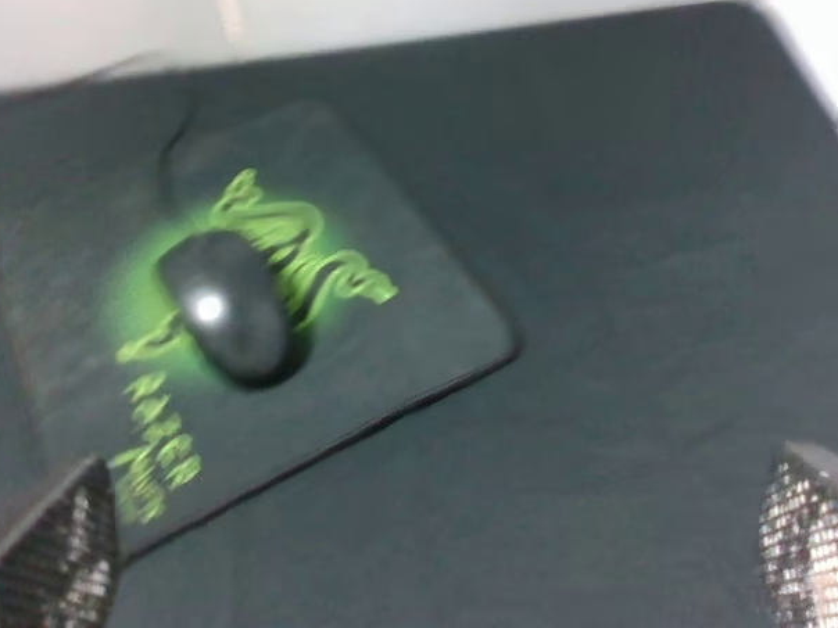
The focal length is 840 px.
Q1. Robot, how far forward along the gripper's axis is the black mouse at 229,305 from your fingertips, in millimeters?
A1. 306mm

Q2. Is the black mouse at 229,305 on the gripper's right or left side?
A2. left

